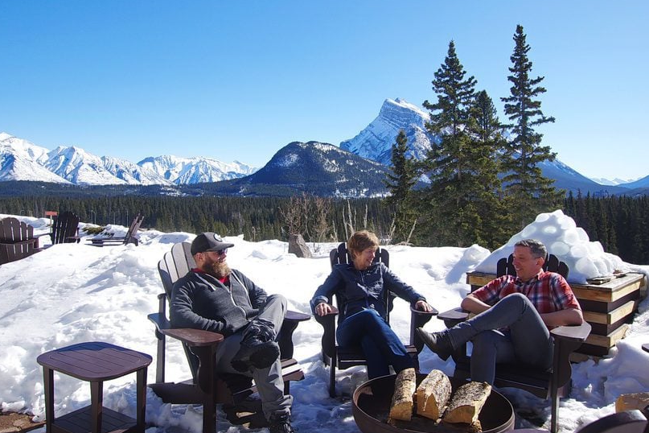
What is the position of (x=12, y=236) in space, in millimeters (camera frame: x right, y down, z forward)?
(-5689, 360, 7894)

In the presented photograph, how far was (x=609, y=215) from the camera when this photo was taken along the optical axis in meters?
49.0

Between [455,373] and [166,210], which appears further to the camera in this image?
[166,210]

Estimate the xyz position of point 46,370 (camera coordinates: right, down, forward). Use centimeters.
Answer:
(-151, 84, 236)

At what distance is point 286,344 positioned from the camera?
116 inches

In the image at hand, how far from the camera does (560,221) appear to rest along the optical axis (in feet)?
12.0

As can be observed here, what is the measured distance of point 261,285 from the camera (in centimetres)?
514

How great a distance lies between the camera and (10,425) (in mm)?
2626

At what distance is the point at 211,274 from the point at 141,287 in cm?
228

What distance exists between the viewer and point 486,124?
23135 mm

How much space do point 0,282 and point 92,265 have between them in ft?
3.63

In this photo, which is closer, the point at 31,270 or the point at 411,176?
the point at 31,270

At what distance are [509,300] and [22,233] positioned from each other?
8.56m

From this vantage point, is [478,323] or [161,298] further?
[161,298]

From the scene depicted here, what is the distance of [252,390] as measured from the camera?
8.29ft

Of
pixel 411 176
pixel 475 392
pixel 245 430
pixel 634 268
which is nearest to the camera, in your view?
pixel 475 392

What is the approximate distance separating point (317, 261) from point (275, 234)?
174ft

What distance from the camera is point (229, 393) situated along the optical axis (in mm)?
2445

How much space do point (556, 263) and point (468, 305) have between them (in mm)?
703

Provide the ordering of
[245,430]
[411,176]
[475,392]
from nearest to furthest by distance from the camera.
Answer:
[475,392]
[245,430]
[411,176]

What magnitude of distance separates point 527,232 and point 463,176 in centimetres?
1338

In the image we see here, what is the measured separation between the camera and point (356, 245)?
3326mm

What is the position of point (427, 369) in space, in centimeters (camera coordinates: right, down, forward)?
(81, 120, 344)
